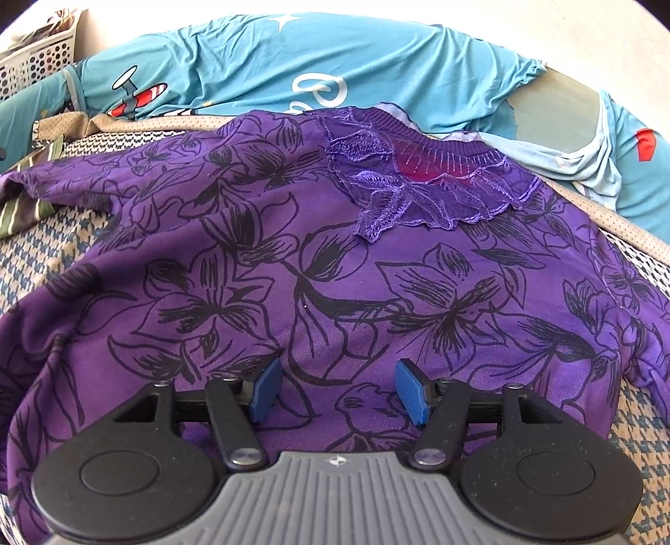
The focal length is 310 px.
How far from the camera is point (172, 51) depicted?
34.0 centimetres

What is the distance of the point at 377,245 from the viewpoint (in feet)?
0.730

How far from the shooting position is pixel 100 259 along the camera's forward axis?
142 millimetres

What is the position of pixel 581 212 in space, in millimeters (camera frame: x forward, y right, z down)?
(253, 265, -85)

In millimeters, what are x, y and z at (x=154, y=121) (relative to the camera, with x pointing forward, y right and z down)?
(383, -290, -270)

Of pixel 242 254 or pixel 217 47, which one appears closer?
pixel 242 254

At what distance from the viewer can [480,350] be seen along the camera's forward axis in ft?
0.555

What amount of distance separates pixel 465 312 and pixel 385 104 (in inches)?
10.19

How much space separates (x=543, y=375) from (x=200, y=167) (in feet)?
0.999

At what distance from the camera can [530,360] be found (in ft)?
0.492

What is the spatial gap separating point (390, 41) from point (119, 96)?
499mm

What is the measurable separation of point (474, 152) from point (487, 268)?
16.7cm

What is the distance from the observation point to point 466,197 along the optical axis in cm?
27.0

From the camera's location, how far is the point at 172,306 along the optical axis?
16.5 centimetres

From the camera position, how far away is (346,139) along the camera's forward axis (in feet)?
0.935

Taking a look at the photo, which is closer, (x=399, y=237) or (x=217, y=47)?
(x=399, y=237)

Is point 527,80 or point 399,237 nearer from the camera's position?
point 399,237

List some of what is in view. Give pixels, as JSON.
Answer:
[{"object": "houndstooth cloth", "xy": [38, 256]}]
